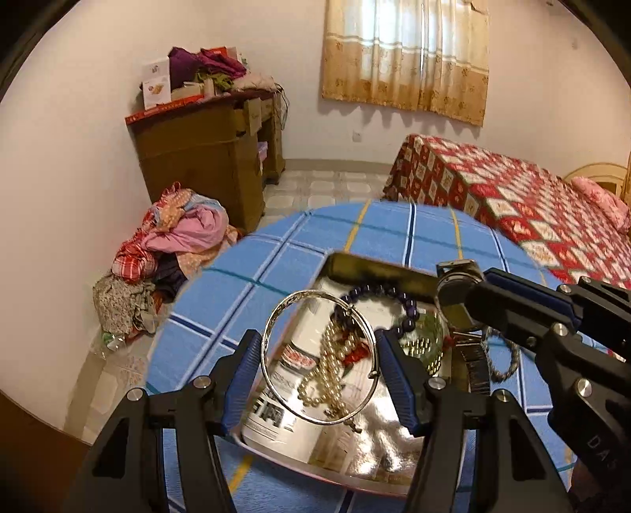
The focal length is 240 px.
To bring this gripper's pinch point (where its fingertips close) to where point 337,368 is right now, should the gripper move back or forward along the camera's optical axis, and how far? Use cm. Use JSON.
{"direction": "forward", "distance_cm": 6.5}

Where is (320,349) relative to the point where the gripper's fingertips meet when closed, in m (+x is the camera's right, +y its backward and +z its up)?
(0.002, -0.078, -0.033)

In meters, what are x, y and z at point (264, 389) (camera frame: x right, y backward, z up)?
(-0.042, -0.171, -0.092)

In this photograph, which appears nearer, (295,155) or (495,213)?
(495,213)

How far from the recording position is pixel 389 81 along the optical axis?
1.453 meters

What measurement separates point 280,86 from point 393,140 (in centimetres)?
110.5

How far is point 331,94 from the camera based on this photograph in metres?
1.583

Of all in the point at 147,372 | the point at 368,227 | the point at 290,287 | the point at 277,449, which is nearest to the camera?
the point at 277,449

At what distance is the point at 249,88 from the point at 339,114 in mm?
953

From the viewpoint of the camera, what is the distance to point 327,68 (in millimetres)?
1415

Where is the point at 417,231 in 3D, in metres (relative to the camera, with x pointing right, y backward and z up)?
(0.148, -0.342, 0.061)

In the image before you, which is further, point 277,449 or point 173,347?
point 173,347

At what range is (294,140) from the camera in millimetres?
1953

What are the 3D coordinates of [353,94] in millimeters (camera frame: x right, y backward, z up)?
(281, -1576, 1441)

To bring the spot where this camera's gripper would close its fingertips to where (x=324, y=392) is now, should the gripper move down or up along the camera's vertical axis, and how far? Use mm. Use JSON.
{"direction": "down", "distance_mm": 63}

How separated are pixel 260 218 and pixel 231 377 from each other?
1.453m

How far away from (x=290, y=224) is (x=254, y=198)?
3.437 feet

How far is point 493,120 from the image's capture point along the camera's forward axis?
1520mm

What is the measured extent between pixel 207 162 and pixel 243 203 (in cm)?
28.1

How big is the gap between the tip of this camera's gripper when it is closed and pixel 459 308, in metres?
0.076

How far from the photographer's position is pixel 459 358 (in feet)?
0.606

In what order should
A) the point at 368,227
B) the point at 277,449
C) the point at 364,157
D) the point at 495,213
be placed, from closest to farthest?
the point at 277,449 < the point at 368,227 < the point at 495,213 < the point at 364,157

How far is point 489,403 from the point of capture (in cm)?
5.7

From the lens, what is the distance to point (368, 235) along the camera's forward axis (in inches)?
13.05

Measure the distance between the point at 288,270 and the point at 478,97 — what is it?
7.833 ft

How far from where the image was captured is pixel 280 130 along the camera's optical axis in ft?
5.946
